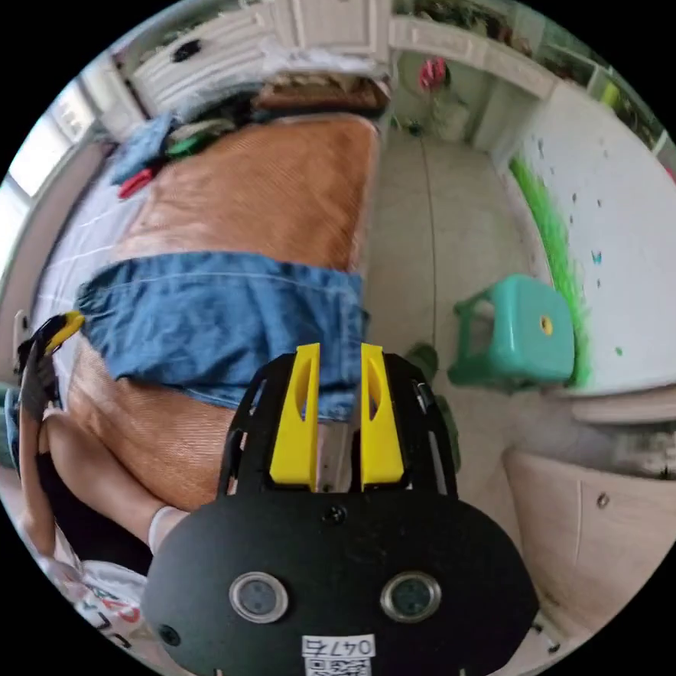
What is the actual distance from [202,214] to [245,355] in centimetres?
34.6

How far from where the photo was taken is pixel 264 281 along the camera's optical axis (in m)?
0.262

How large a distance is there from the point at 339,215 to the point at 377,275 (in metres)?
0.585

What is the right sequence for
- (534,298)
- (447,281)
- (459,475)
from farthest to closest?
(447,281), (459,475), (534,298)

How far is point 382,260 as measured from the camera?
89.7cm

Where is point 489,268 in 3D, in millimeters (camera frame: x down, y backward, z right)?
(-352, -855, 726)

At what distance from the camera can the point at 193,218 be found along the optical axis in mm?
364

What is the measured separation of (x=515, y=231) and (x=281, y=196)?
1322mm

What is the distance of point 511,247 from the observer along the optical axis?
2.890 feet

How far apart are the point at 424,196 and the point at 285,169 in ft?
3.088

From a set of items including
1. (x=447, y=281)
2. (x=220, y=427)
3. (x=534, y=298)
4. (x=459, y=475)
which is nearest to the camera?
(x=220, y=427)

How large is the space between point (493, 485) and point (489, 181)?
1799mm

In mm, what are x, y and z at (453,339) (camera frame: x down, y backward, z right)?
(0, -788, 463)

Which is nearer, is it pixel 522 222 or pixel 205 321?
pixel 205 321

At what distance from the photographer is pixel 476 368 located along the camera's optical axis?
1.950 ft

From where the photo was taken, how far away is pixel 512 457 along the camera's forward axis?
596 millimetres

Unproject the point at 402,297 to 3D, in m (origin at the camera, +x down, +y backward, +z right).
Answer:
(-0.167, -0.848, 0.263)

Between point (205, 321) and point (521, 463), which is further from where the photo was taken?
point (521, 463)

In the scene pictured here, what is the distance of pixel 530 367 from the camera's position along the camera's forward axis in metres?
0.429

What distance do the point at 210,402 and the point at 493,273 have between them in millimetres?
1171

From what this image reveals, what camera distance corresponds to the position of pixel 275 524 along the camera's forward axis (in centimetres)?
4.0

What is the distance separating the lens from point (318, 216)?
0.322 metres
